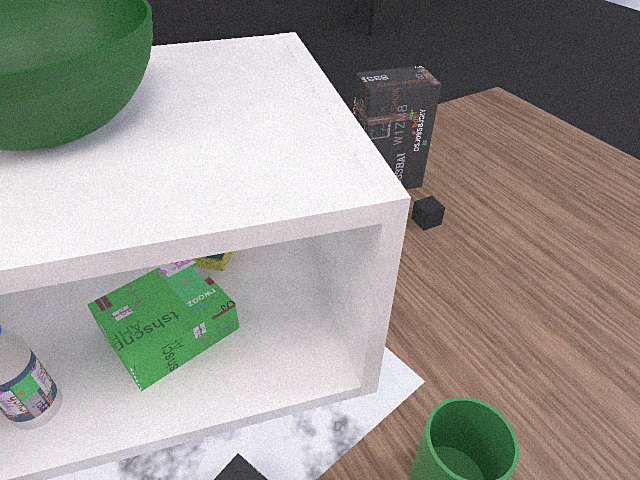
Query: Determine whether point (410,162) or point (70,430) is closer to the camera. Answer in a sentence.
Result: Of point (410,162) and point (70,430), the one in front from the camera's view is point (70,430).
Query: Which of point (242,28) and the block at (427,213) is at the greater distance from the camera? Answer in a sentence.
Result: Seen from the camera, of point (242,28) and the block at (427,213) the further one is point (242,28).
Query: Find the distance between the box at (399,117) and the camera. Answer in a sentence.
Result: In this image, the depth of the box at (399,117) is roughly 633 mm.
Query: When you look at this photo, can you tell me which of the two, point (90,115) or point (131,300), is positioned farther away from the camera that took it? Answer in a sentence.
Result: In terms of distance to the camera, between point (90,115) and point (131,300) the larger belongs to point (131,300).
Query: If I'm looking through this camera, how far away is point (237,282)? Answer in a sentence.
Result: The range from the camera to point (237,282) is 555 mm.
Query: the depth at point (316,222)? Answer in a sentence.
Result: Looking through the camera, point (316,222) is about 297 mm away.
